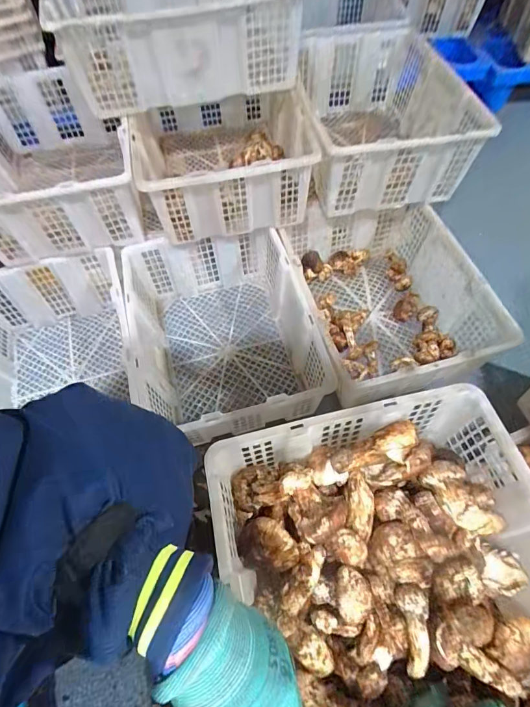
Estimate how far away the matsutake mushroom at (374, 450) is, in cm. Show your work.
Edge pixels: (336, 471), (417, 431)
Real size ≈ 11.1 cm
Apparent size = √((417 − 336)² + (471 − 431)²) = 90 px
Focal length ≈ 380 px
Depth = focal length × real size ÷ apparent size = 380 × 11.1 ÷ 90 = 46.9 cm
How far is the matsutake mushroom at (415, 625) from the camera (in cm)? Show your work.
Edge pixels: (407, 583), (423, 677)
Real size ≈ 10.5 cm
Apparent size = √((423 − 407)² + (677 − 583)²) = 95 px
Depth = focal length × real size ÷ apparent size = 380 × 10.5 ÷ 95 = 42.0 cm
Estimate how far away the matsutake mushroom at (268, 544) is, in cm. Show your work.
Edge pixels: (237, 545), (298, 545)
Real size ≈ 7.0 cm
Apparent size = 298 − 237 = 61 px
Depth = focal length × real size ÷ apparent size = 380 × 7.0 ÷ 61 = 43.6 cm
